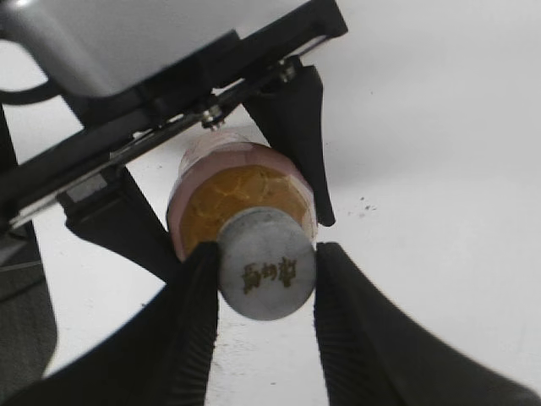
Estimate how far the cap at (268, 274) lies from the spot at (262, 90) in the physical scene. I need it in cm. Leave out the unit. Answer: 7.8
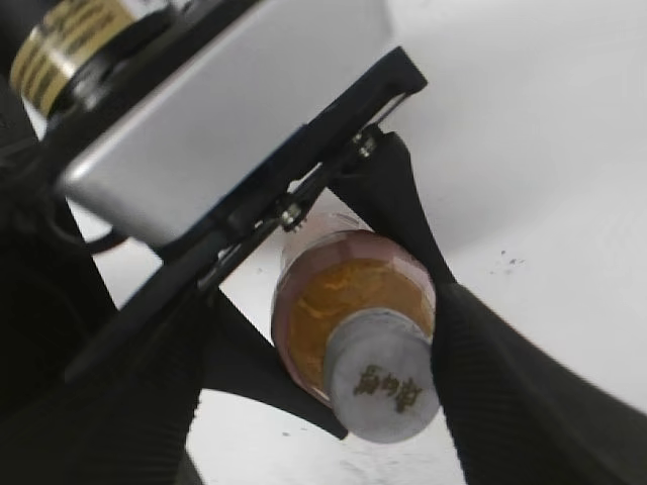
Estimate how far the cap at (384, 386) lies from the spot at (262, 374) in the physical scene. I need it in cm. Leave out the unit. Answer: 5.1
